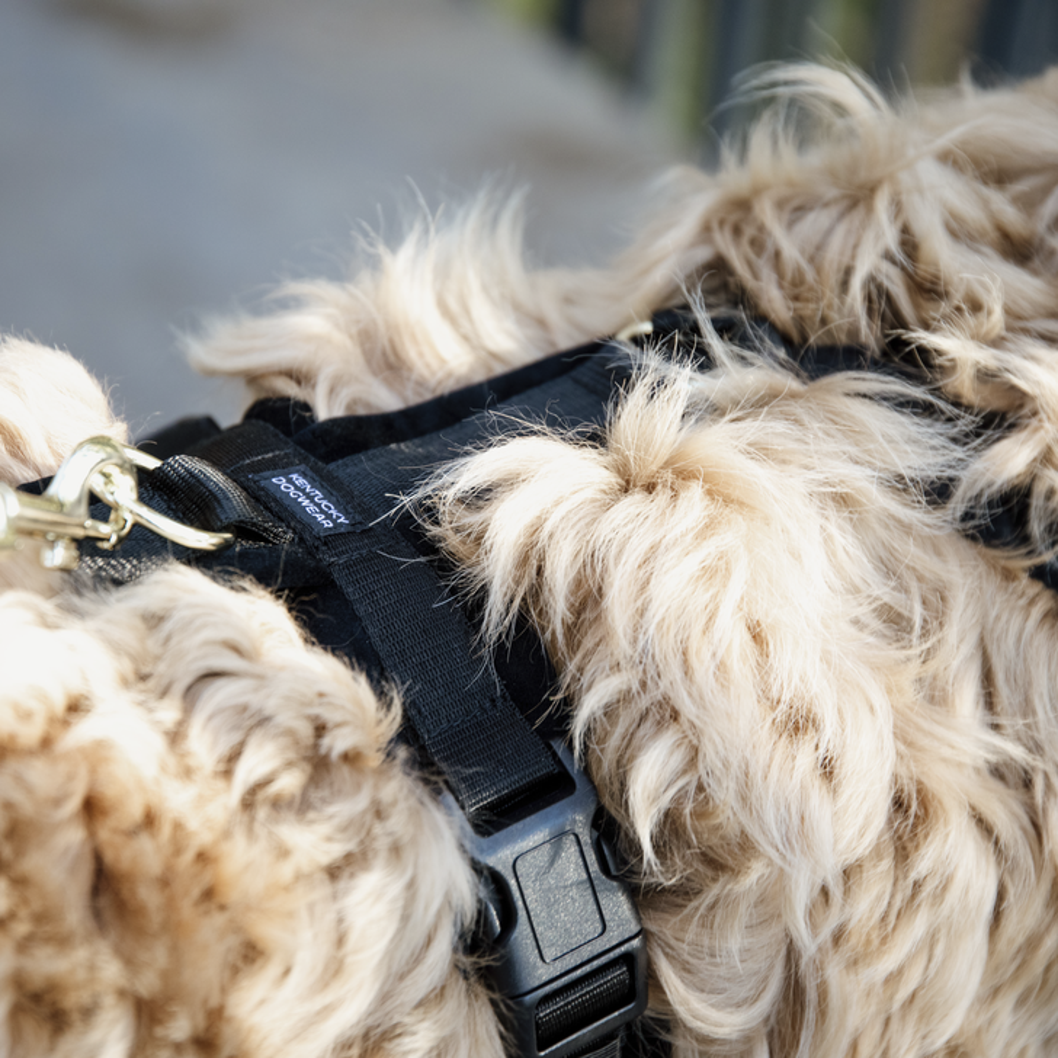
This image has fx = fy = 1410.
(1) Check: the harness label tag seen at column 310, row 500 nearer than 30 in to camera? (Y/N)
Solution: Y
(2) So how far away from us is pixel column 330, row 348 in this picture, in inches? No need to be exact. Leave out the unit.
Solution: 15
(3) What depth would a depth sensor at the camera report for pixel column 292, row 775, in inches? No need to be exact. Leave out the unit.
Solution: 11
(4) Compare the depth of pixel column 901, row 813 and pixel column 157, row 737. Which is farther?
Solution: pixel column 901, row 813
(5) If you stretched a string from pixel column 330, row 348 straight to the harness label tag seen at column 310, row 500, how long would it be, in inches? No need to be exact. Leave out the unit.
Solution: 3
